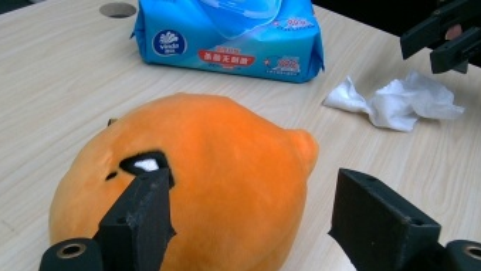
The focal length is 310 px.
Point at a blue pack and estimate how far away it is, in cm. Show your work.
Pixel: (251, 39)
Endpoints: (136, 41), (321, 41)
Span in pixels = 321 - 136 = 185 px
Actual span: about 19.6 cm
Depth = focal length * actual span / span in pixels = 310 * 19.6 / 185 = 32.8 cm
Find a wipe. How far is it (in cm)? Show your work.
Pixel: (415, 97)
Endpoints: (340, 107), (453, 97)
Span in pixels = sqrt((453 - 340)^2 + (107 - 97)^2) = 113 px
Actual span: about 11.8 cm
Depth = focal length * actual span / span in pixels = 310 * 11.8 / 113 = 32.4 cm
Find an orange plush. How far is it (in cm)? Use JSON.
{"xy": [241, 161], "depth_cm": 14.0}
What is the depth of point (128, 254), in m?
0.067
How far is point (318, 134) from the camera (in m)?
0.308
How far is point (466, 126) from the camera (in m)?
0.346
